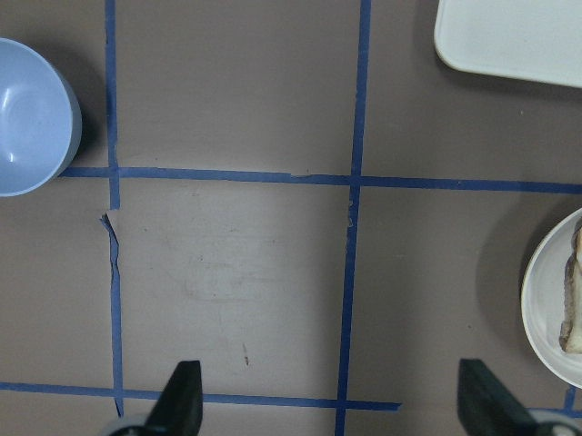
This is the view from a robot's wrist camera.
Is the separation between the plate near (542, 290) and the tool tip below 80 cm? (yes/no)
yes

